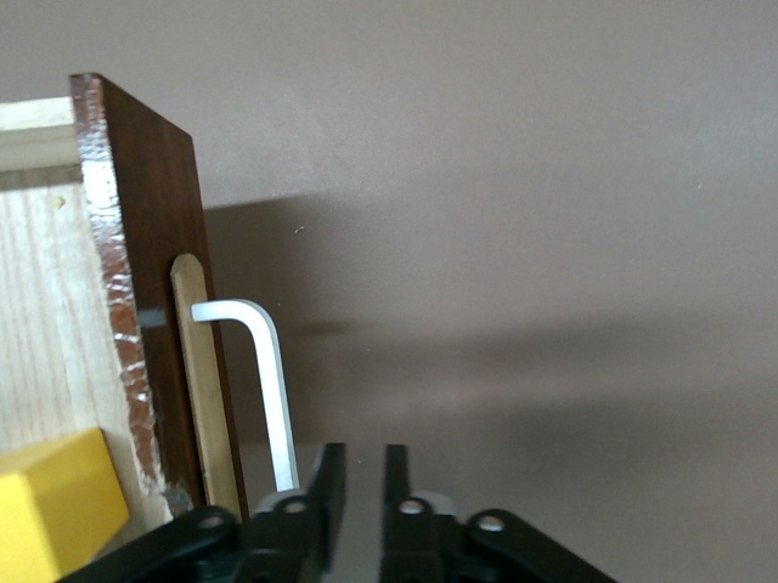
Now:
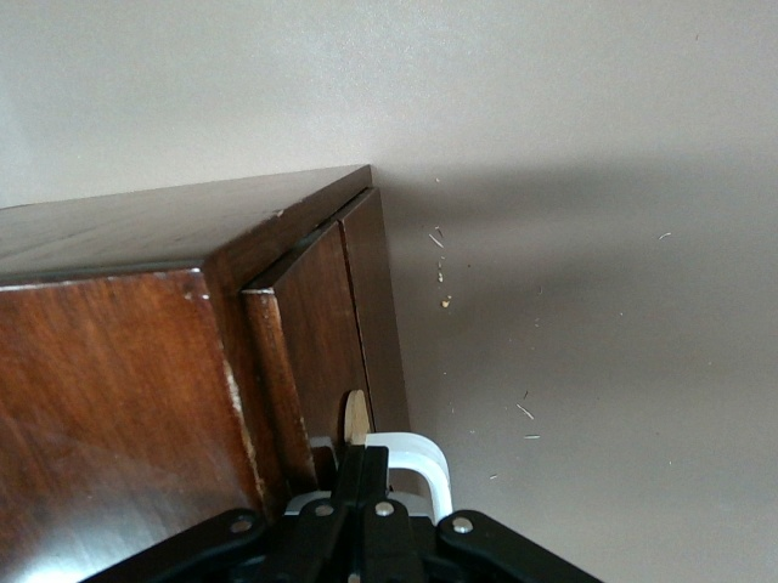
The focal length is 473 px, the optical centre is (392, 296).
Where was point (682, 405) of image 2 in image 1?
[353, 398]
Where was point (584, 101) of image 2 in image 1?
[212, 126]
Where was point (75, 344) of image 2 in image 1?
out of view
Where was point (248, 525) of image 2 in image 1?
on the gripper
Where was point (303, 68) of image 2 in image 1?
out of view
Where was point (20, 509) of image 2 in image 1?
out of view
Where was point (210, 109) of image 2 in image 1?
out of view
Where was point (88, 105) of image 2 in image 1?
out of view
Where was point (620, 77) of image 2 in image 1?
[236, 107]
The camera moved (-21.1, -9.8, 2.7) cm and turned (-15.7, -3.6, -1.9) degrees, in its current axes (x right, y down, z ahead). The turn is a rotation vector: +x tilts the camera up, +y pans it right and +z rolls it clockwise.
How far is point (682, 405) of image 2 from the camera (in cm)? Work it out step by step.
In image 1: (353, 398)
Lens distortion: small
Without the rotation = (353, 398) rotated by (15.7, 3.6, 1.9) degrees = (382, 266)
Parallax in x = 382 - 682 = -300 px
Pixels from centre = 382 - 392 = -10 px
Depth = (focal length * move right - pixels from centre * move ahead) / parallax = (473 * (-21.1) - (-10) * 2.7) / (-300) = (-9980.3 - (-27)) / (-300) = -9953.3 / (-300) = 33.2 cm
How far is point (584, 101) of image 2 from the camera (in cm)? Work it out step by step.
In image 1: (212, 126)
Lens distortion: small
Without the rotation = (212, 126) rotated by (15.7, 3.6, 1.9) degrees = (229, -41)
Parallax in x = 229 - 584 = -355 px
Pixels from centre = 229 - 392 = -163 px
Depth = (focal length * move right - pixels from centre * move ahead) / parallax = (473 * (-21.1) - (-163) * 2.7) / (-355) = (-9980.3 - (-440.1)) / (-355) = -9540.2 / (-355) = 26.9 cm
